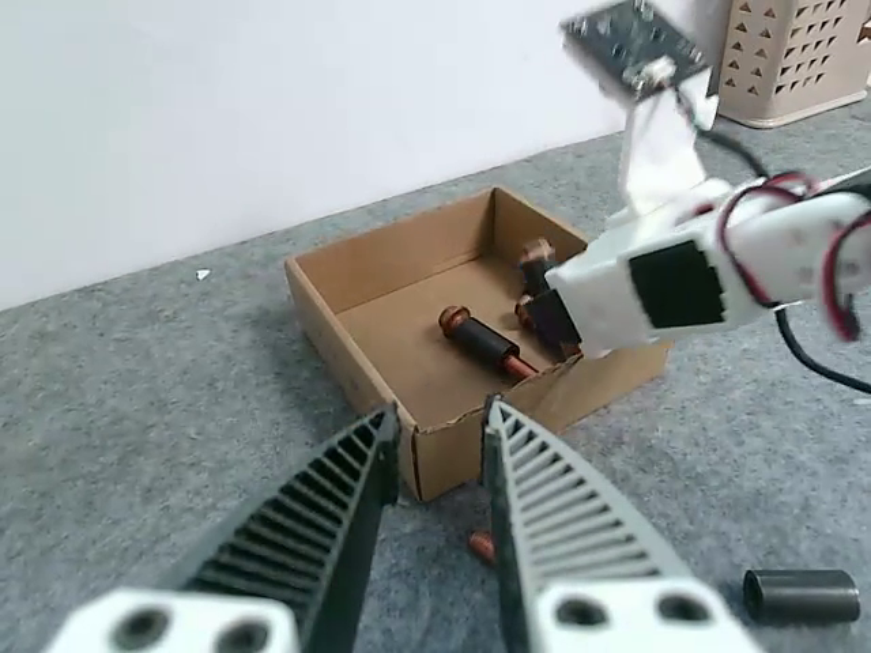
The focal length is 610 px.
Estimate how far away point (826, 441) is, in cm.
29.2
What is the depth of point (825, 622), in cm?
22.8
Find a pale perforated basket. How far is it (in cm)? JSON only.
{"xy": [798, 56], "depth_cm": 53.6}
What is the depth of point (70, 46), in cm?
36.6
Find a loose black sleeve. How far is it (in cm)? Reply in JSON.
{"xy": [803, 593], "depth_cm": 22.5}
